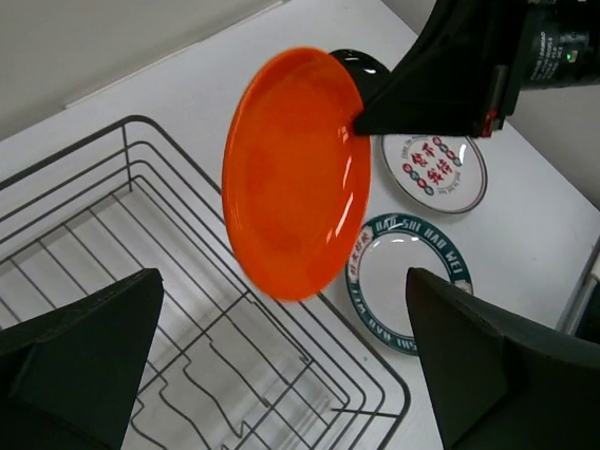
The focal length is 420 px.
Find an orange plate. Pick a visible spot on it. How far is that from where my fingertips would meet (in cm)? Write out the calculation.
Where the fingertips would meet: pixel (280, 277), depth: about 14.9 cm
Orange plate: pixel (297, 167), depth: about 26.3 cm
Ahead = object depth - fingertip depth = 26.3 - 14.9 = 11.4 cm
Right of the fingertips: about 0.6 cm
Down from the fingertips: about -5.7 cm
Total distance = sqrt(ahead^2 + right^2 + down^2) = sqrt(11.4^2 + 0.6^2 + (-5.7)^2) = 12.8 cm
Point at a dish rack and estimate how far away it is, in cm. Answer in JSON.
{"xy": [259, 389], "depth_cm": 45.9}
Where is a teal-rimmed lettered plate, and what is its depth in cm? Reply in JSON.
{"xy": [395, 242], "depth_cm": 59.5}
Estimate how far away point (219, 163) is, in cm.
55.6
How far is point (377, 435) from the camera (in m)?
0.485
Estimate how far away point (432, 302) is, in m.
0.125
